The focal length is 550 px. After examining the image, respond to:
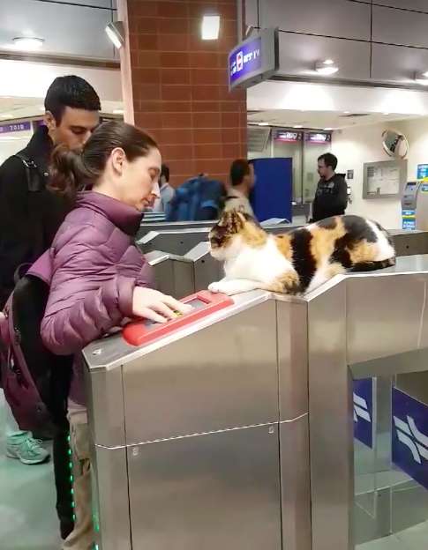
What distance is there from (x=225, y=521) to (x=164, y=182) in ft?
11.6

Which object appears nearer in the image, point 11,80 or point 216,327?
point 216,327

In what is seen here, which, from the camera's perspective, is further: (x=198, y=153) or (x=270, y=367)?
(x=198, y=153)

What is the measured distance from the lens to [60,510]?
147 centimetres

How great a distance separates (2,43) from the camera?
496 cm

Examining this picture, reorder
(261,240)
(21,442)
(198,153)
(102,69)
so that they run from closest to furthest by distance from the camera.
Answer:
(261,240) < (21,442) < (198,153) < (102,69)

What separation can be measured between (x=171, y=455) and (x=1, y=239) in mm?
937

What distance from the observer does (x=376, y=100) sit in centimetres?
697

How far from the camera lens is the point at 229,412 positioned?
0.89 metres

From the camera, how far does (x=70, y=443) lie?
4.20ft

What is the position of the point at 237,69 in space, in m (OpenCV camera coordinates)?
(0.17, -1.50, 3.98)

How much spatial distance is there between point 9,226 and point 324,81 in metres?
5.81

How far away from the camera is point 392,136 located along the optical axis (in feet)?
30.2

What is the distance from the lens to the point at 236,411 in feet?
2.93

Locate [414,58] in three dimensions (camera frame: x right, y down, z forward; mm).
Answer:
(2488, -2691, 6777)

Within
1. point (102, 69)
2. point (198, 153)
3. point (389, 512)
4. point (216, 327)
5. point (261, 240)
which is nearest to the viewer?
point (216, 327)

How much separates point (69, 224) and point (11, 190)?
0.55m

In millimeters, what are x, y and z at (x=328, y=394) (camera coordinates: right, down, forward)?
(202, 210, 960)

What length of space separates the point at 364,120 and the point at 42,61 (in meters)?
5.40

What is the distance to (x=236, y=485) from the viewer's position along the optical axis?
0.91 meters

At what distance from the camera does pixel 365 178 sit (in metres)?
9.91

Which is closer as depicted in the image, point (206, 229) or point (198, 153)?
point (206, 229)

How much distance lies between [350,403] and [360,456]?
1105 millimetres
